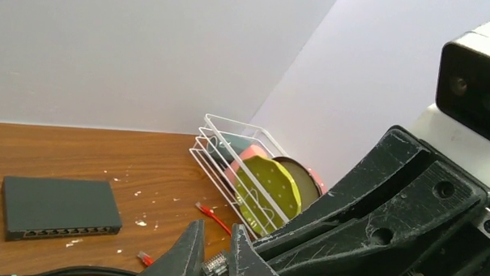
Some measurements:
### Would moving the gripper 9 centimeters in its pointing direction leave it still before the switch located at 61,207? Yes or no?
Yes

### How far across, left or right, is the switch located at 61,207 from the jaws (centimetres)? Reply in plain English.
Seen from the wrist camera, the switch located at 61,207 is offset from the fingertips by 25.9 centimeters to the left.

